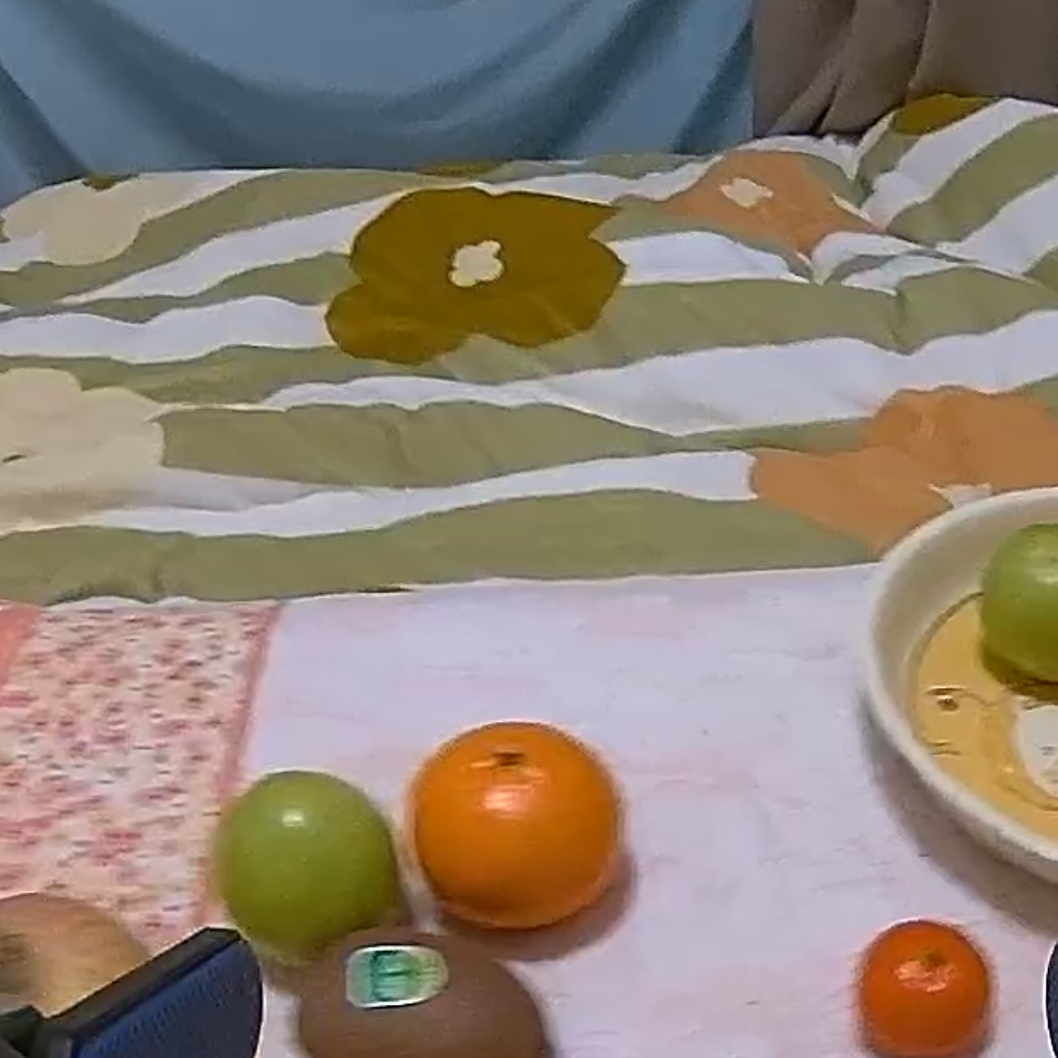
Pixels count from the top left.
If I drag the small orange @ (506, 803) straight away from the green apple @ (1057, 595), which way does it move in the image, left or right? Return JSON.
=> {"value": "left"}
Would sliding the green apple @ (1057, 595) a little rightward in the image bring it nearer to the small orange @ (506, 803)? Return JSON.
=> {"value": "no"}
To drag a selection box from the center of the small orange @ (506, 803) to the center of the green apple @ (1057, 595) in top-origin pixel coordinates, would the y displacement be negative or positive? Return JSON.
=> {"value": "negative"}
